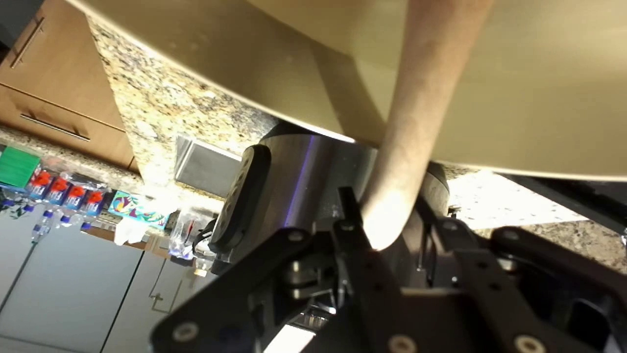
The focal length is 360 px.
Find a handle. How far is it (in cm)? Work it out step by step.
Location: (40, 23)
Endpoints: (13, 68), (44, 19)
Span in pixels = sqrt((44 - 13)^2 + (68 - 19)^2) = 58 px
Real span: about 19.3 cm
Depth = focal length * real span / span in pixels = 360 * 19.3 / 58 = 119.8 cm
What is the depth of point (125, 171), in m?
1.208
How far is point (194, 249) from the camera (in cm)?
134.8
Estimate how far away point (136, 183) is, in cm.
124.3
